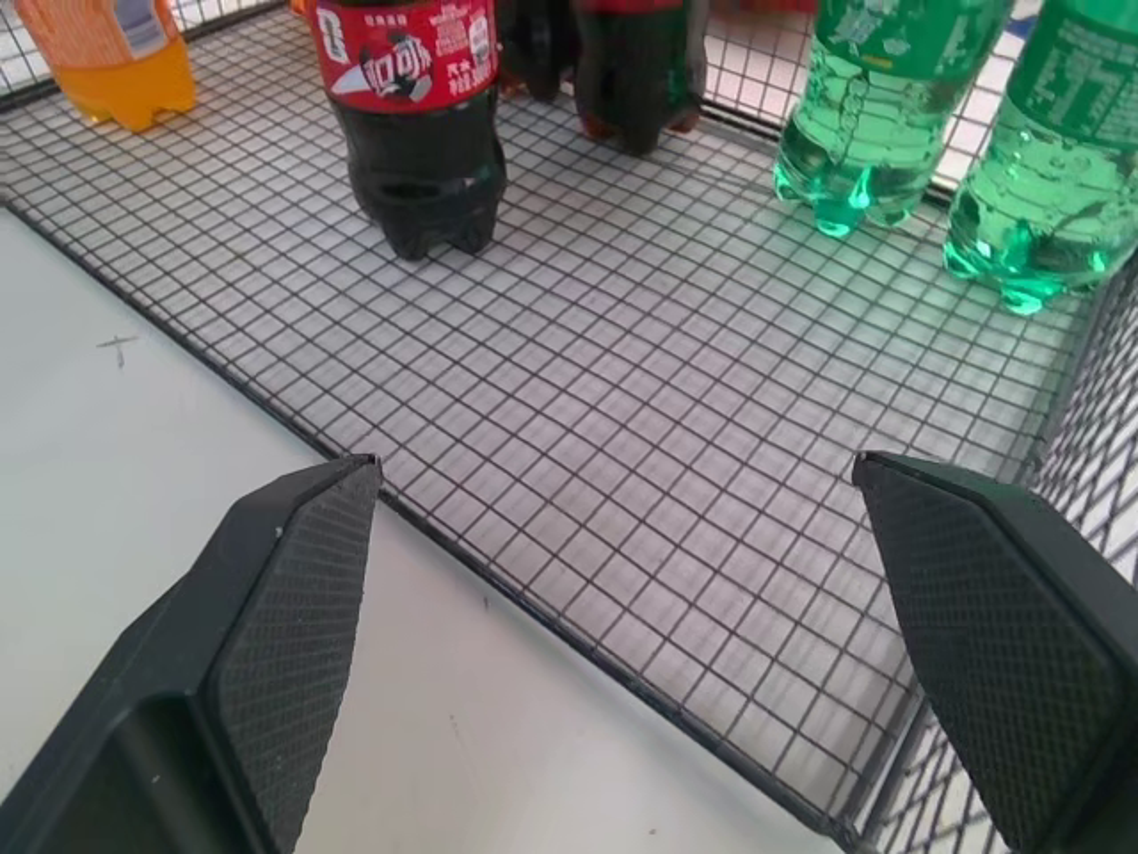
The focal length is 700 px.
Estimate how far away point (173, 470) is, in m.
0.22
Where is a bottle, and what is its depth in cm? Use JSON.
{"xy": [895, 63], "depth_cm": 23.6}
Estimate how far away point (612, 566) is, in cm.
20.2
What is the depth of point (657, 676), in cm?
18.2
